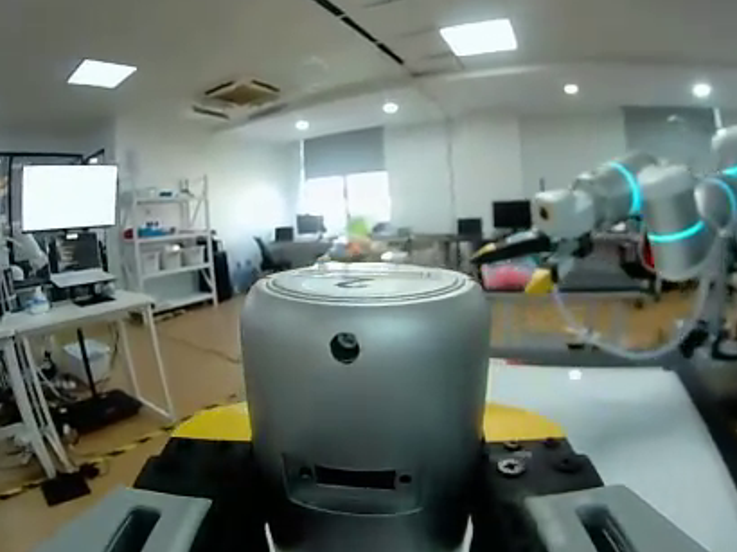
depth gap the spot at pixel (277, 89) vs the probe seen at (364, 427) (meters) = 3.84
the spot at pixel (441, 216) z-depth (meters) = 5.17
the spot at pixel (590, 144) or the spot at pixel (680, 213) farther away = spot at pixel (590, 144)
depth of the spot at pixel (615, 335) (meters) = 1.42
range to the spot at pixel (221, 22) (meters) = 2.24
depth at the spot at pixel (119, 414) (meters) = 1.81
